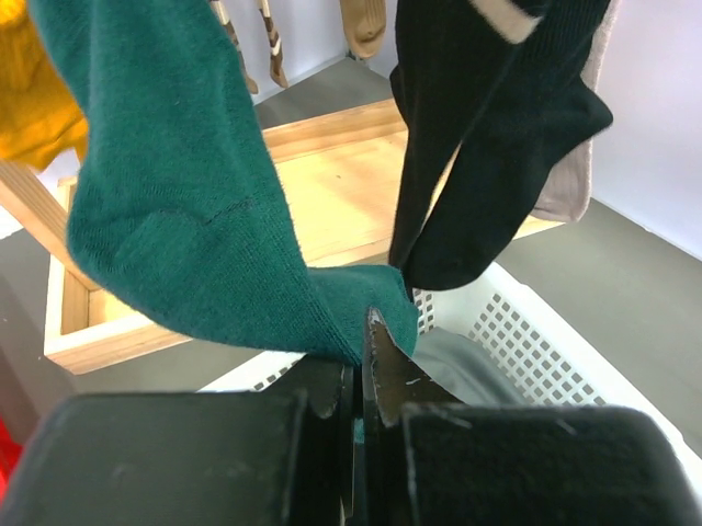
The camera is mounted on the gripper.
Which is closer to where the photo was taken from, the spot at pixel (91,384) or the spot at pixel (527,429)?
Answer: The spot at pixel (527,429)
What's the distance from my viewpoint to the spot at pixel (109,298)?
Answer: Around 464 millimeters
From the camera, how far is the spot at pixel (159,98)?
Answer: Around 100 millimeters
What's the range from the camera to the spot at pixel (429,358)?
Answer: Around 352 millimeters
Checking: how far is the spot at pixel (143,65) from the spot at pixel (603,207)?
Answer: Around 551 millimeters
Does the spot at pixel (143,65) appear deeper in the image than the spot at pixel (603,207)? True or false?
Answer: False
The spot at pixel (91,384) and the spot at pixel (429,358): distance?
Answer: Around 328 millimeters
